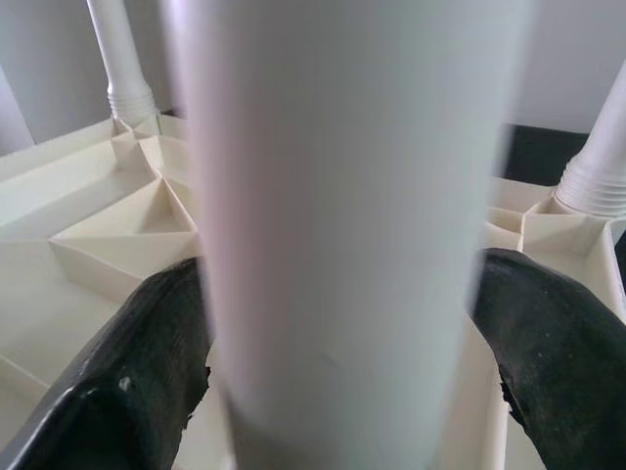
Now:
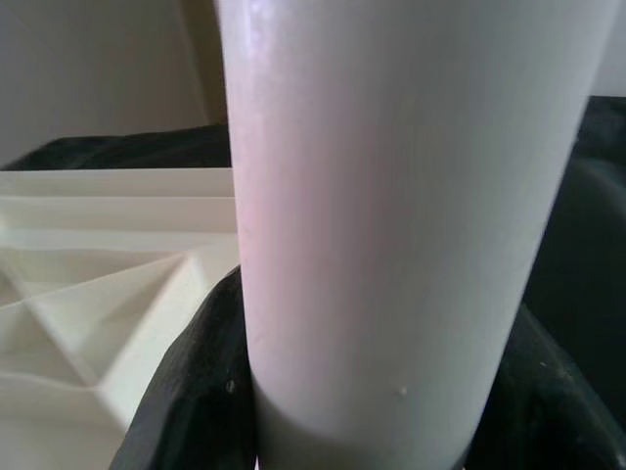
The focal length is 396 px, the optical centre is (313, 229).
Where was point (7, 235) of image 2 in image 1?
[170, 157]
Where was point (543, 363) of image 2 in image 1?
on the gripper
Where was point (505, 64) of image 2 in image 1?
out of view
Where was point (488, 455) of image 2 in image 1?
out of view
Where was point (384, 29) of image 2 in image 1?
out of view
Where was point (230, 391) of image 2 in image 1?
on the gripper
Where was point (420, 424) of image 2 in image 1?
out of view
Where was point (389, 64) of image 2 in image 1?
out of view
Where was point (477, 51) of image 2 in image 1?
out of view
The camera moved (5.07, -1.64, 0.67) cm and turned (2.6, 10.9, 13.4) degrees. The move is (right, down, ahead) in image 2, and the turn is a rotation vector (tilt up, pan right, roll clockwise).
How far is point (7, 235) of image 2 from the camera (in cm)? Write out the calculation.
Same point in image 1: (170, 157)
Lens distortion: small
Corrected for the turn = (170, 157) rotated by (-2.6, -10.9, -13.4) degrees = (67, 217)
Parallax in x = 67 - 7 = 60 px
Pixels from centre = 67 - 313 = -246 px
Depth = (focal length · move right - pixels from centre · move ahead) / parallax = (396 · 5.07 - (-246) · 0.67) / 60 = (2007.72 - (-164.82)) / 60 = 2172.54 / 60 = 36.2 cm
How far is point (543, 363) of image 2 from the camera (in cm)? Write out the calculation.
Same point in image 1: it moves with the camera, so can't triangulate
Estimated depth ≈ 5.8 cm
